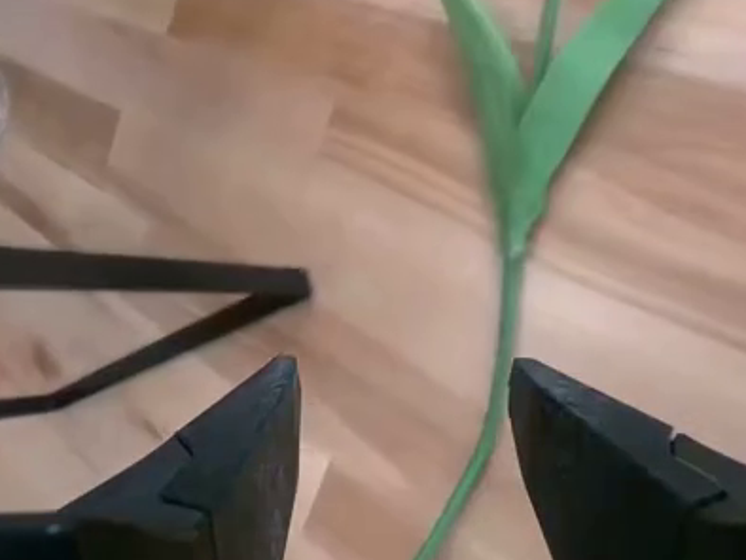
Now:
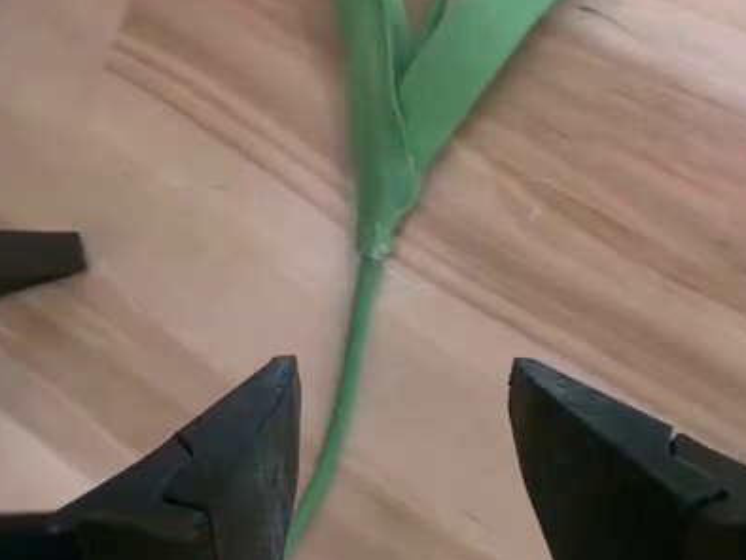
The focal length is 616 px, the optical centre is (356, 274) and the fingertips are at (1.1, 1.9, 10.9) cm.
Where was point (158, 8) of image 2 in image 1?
[352, 108]
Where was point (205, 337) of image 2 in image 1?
[399, 336]
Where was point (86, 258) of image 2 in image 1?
[310, 286]
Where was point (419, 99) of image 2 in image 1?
[533, 138]
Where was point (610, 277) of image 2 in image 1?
[707, 252]
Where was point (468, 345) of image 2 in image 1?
[595, 321]
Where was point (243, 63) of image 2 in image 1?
[412, 136]
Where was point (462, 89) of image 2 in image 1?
[566, 125]
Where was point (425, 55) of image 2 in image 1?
[533, 107]
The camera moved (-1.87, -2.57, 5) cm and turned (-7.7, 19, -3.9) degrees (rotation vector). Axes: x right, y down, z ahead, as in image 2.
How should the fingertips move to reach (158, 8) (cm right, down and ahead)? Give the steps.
Same point in image 1: (352, 108)
Lens distortion: small, but there's too little parallax to triangulate reliably
Estimated depth ≈ 16.3 cm
Right of the camera = (x - centre x) · depth / focal length = (158 - 356) · 16.3 / 616 = -5.2 cm
Down from the camera = (y - centre y) · depth / focal length = (8 - 274) · 16.3 / 616 = -7.0 cm
Offset = (right, down, depth) - fingertips = (-5.2, -7.0, 16.3) - (1.1, 1.9, 10.9) = (-6.3, -8.9, 5.4) cm
Between the fingers? no
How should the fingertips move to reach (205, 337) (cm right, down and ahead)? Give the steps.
Same point in image 1: (399, 336)
Lens distortion: small
Without the rotation = (399, 336) rotated by (7.7, -19, 3.9) degrees = (189, 249)
Parallax in y = 249 - 337 = -88 px
Pixels from centre = 249 - 274 = -25 px
Depth = (focal length · move down - pixels from centre · move ahead) / parallax = (616 · (-2.57) - (-25) · 5) / (-88) = (-1583.12 - (-125)) / (-88) = -1458.12 / (-88) = 16.6 cm
Right of the camera = (x - centre x) · depth / focal length = (205 - 356) · 16.6 / 616 = -4.1 cm
Down from the camera = (y - centre y) · depth / focal length = (337 - 274) · 16.6 / 616 = 1.7 cm
Offset = (right, down, depth) - fingertips = (-4.1, 1.7, 16.6) - (1.1, 1.9, 10.9) = (-5.2, -0.2, 5.7) cm
Between the fingers? no
